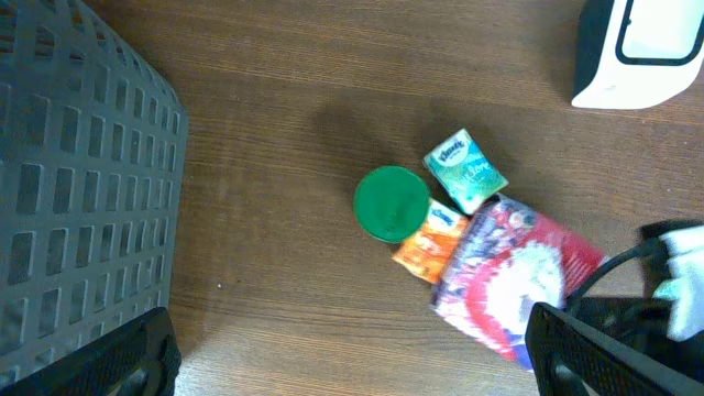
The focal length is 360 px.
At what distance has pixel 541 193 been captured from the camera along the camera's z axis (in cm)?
38.7

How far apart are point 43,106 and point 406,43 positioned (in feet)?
1.078

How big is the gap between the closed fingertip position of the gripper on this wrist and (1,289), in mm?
205

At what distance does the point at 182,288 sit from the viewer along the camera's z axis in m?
0.398

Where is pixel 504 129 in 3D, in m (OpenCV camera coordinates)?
(0.165, -0.076, 0.390)

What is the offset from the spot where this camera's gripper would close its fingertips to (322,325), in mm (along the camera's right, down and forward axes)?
(-33, 105, 296)

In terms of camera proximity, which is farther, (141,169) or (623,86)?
(623,86)

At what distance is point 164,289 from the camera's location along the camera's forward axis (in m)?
0.385

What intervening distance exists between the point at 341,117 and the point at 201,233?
203mm

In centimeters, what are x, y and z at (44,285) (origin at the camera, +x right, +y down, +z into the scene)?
(-18.6, 5.2, 21.2)

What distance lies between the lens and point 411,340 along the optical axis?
38.8 cm

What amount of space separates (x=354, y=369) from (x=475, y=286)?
0.166 metres

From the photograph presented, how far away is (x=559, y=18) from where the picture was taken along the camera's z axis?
15.41 inches

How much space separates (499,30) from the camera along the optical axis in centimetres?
39.3

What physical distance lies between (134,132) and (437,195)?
0.961ft

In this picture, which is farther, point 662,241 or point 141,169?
point 141,169

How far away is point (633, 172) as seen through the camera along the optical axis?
0.384 metres

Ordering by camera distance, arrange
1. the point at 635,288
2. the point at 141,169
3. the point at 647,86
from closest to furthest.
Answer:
the point at 141,169 → the point at 647,86 → the point at 635,288

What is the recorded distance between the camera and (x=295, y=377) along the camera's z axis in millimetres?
391

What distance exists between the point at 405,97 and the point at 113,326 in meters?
0.350

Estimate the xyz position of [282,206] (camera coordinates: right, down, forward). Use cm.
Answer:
(-8.0, 0.8, 39.6)

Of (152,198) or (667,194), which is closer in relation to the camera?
(152,198)

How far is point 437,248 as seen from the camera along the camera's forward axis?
1.196 feet

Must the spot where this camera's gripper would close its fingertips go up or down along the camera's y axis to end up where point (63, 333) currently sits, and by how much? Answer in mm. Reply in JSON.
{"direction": "down", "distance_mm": 55}

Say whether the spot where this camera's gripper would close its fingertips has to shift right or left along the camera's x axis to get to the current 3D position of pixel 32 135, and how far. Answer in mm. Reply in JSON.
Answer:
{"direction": "left", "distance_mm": 173}

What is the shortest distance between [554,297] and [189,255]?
1.227ft

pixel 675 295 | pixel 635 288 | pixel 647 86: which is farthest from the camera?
pixel 635 288
